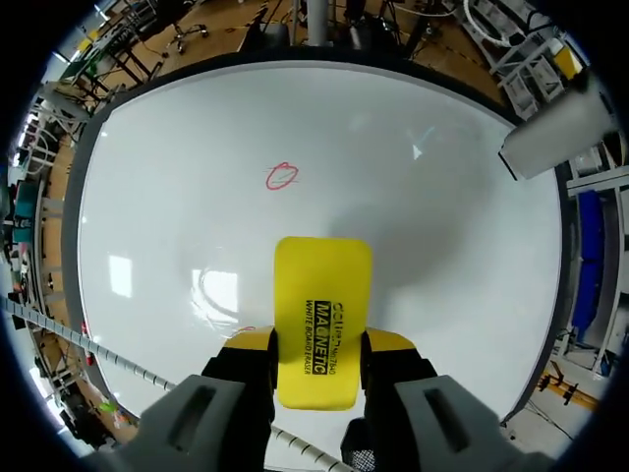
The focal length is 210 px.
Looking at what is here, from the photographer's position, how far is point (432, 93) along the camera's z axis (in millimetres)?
179

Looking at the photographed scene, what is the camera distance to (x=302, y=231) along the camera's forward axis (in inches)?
6.87

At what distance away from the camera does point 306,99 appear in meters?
0.176

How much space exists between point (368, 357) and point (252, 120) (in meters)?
0.216

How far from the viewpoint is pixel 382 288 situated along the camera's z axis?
174 millimetres

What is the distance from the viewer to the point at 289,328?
0.093 m

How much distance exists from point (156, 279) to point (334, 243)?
0.202 m

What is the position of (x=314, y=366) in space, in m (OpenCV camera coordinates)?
(-0.002, 0.064, 0.092)

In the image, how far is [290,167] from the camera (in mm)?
175

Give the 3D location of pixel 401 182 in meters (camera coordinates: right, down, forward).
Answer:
(0.076, -0.054, 0.176)

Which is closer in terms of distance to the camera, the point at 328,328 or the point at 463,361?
the point at 328,328

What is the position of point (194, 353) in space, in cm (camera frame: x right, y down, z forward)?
(-13.6, 12.2, 17.0)

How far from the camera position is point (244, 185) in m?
0.174

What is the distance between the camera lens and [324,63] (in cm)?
17.7

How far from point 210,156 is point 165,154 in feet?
0.227

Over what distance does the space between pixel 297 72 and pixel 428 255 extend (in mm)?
241

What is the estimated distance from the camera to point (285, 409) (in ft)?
0.561

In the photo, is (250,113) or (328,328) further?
(250,113)

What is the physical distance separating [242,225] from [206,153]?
0.287ft

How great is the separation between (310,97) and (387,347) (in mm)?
221

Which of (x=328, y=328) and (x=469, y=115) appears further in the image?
(x=469, y=115)
